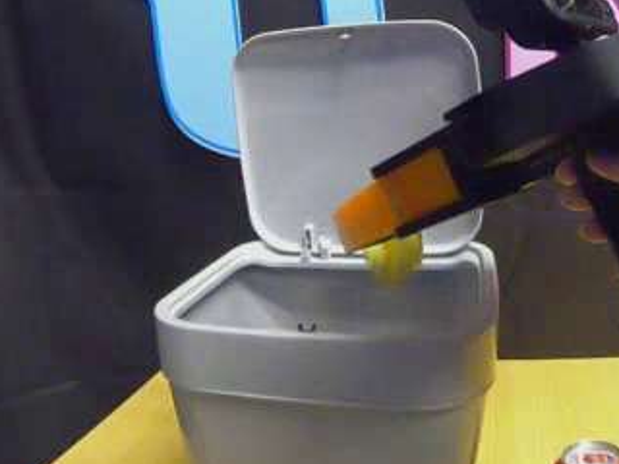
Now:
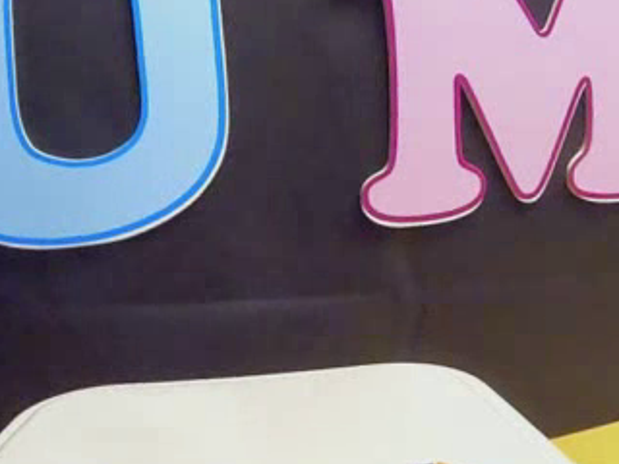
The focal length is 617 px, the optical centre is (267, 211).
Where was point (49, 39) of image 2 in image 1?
[264, 20]
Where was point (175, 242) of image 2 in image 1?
hidden
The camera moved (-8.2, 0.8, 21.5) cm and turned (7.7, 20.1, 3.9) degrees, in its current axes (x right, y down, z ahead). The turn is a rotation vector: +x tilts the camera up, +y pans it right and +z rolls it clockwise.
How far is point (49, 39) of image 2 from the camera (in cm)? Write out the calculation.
In image 1: (264, 20)
Lens distortion: too large to triangulate
Depth ≈ 45.8 cm
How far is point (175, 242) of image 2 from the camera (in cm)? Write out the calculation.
In image 1: hidden, so can't triangulate
Depth ≈ 51.7 cm
